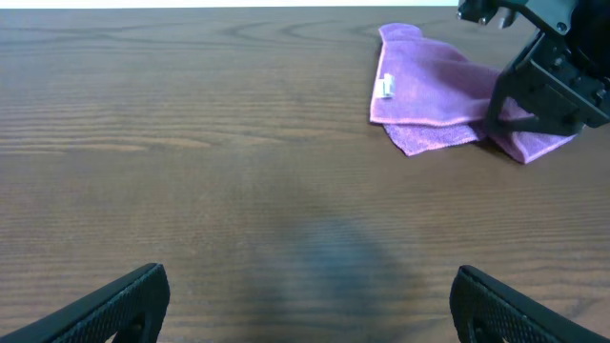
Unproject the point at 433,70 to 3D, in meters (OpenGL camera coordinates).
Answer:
(0.160, 0.129, -0.393)

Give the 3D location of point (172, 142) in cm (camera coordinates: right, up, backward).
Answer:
(-13.6, 3.0, -31.2)

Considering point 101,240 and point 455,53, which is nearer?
point 101,240

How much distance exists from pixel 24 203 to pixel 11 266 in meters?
0.060

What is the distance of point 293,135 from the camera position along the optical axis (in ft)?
1.064

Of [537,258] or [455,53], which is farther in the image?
[455,53]

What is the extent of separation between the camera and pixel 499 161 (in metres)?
0.311

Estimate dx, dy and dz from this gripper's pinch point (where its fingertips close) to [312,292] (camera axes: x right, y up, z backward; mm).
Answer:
(4, -51, -122)

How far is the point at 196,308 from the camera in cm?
20.8

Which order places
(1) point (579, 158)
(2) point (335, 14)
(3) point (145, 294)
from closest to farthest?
1. (3) point (145, 294)
2. (1) point (579, 158)
3. (2) point (335, 14)

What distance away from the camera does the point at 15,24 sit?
1.528 ft

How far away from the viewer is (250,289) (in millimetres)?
217

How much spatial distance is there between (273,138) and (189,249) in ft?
0.452

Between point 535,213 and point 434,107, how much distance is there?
150 mm

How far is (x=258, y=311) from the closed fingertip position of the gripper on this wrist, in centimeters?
13.2

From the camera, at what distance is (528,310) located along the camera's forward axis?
0.066 m

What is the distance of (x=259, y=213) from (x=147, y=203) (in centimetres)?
9.7

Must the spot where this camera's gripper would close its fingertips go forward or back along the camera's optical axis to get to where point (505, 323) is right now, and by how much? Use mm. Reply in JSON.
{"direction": "back", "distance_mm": 25}

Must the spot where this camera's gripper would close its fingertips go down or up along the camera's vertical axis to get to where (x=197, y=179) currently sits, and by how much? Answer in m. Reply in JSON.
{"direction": "up", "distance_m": 0.027}

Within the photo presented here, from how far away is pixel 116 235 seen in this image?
0.791ft

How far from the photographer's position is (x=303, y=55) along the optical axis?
43.6 cm

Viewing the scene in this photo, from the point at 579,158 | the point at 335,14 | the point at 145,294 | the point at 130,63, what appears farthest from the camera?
the point at 335,14

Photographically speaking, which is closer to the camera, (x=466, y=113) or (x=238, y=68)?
(x=466, y=113)

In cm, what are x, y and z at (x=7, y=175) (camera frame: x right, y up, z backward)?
(-27.0, -0.3, -27.5)

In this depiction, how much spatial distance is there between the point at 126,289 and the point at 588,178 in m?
0.393

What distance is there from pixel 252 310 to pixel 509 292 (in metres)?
0.172

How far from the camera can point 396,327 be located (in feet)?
0.671
